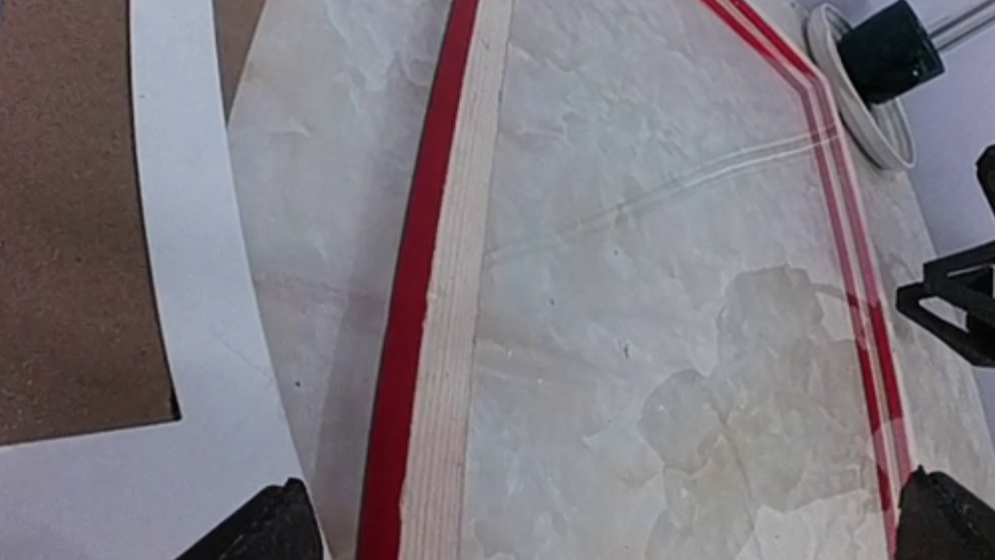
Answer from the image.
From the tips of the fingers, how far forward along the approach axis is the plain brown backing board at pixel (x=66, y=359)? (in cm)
2.2 centimeters.
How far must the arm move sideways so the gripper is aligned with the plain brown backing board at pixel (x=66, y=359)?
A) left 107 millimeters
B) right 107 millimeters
A
